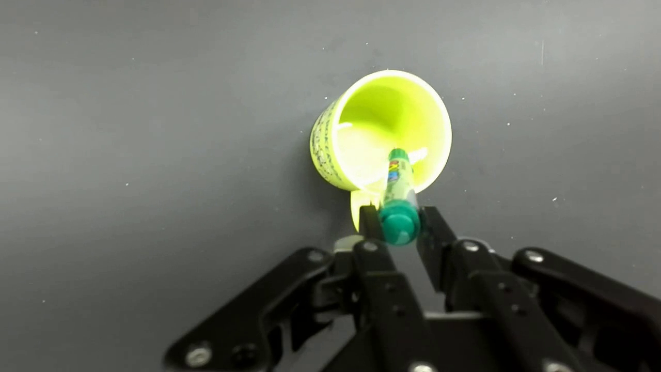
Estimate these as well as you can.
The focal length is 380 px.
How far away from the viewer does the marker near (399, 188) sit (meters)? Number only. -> 0.186
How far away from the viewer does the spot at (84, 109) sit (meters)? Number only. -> 0.300
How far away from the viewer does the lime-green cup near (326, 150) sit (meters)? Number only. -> 0.268
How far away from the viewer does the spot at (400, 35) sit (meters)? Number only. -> 0.356
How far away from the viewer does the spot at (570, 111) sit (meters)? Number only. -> 0.402
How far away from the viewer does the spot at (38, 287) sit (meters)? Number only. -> 0.297
